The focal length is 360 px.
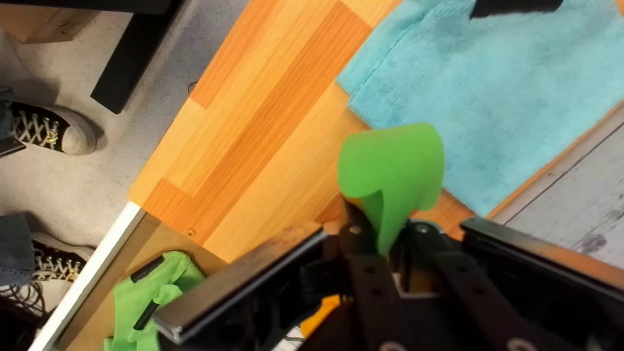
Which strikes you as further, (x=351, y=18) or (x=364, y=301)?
(x=351, y=18)

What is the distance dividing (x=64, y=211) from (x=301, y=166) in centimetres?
99.2

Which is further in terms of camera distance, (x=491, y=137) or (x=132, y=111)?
(x=132, y=111)

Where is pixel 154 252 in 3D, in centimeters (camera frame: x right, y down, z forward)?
(-18.7, 9.1, 42.6)

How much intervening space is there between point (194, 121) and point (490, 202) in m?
0.237

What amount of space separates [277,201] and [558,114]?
21.8 centimetres

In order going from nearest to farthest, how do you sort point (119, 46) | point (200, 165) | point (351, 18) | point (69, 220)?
1. point (351, 18)
2. point (200, 165)
3. point (119, 46)
4. point (69, 220)

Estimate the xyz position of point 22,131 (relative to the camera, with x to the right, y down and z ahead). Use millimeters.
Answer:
(-643, -99, 796)

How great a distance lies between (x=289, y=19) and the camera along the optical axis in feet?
0.835

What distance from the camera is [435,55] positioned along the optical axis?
245 millimetres

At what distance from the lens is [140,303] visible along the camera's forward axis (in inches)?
17.06

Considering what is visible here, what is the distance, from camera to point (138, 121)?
0.898 meters

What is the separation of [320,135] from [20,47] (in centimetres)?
91.6

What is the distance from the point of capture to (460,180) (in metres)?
0.274

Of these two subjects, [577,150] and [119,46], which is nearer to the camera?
[577,150]

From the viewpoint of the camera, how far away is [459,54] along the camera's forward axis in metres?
0.243

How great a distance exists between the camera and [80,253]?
1.002m

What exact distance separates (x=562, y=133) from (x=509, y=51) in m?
0.068

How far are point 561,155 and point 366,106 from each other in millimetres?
143

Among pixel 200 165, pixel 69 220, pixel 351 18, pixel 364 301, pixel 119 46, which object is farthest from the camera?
pixel 69 220

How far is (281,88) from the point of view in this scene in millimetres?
274

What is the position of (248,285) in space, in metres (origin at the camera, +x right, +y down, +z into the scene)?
(-0.017, 0.030, 0.098)

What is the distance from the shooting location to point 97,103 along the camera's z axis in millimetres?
879
